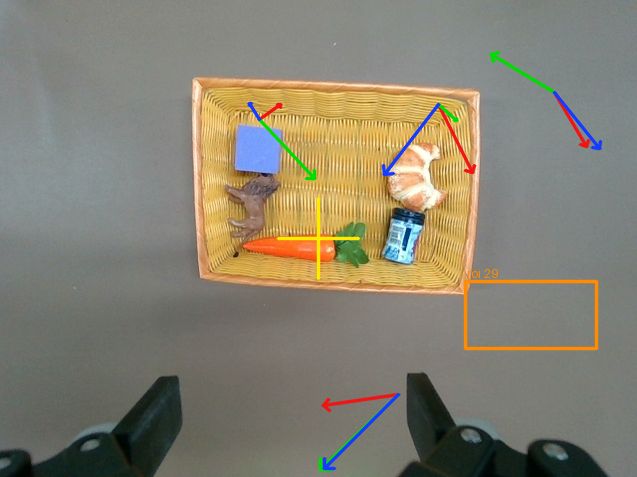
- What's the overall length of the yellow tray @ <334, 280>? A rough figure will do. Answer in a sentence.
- It's 16 in long.
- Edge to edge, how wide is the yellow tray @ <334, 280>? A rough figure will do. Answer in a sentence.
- I'd estimate 11 in.
